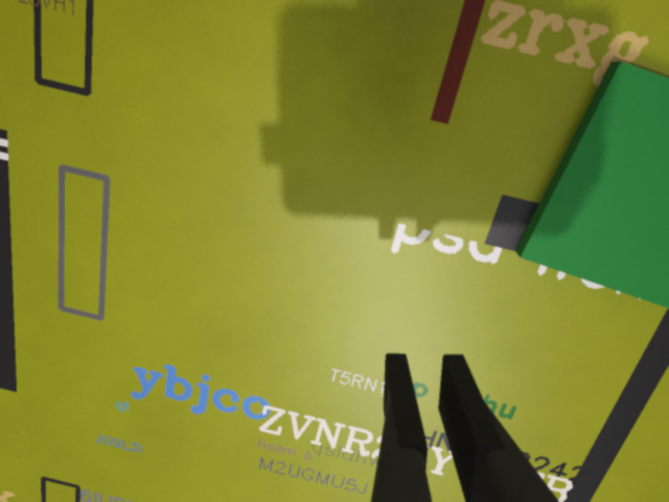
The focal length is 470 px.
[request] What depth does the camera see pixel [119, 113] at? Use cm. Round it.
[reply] Approximately 18 cm.
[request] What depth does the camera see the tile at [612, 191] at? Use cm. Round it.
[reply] Approximately 17 cm.
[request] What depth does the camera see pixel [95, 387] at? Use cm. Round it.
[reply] Approximately 23 cm.
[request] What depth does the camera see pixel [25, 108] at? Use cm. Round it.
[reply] Approximately 19 cm.
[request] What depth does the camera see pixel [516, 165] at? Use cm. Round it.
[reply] Approximately 18 cm.
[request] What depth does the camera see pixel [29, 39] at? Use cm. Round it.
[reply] Approximately 18 cm.
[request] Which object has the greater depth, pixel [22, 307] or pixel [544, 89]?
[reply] My answer is pixel [22, 307].
